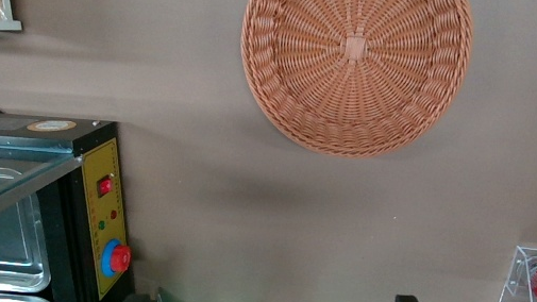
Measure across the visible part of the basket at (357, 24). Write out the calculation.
True size ≈ 28.8 cm
Edges: (244, 23), (469, 51)
Size in the image = √((469 - 244)² + (51 - 23)²) = 227 px
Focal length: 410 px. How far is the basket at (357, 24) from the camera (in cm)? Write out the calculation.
Distance from the camera = focal length · true size / size in the image = 410 · 28.8 / 227 = 52.0 cm
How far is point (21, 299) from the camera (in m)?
0.617
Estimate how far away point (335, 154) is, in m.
0.571
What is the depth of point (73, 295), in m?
0.587
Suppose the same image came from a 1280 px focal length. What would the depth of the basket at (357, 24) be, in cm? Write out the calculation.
Distance from the camera = focal length · true size / size in the image = 1280 · 28.8 / 227 = 162.4 cm
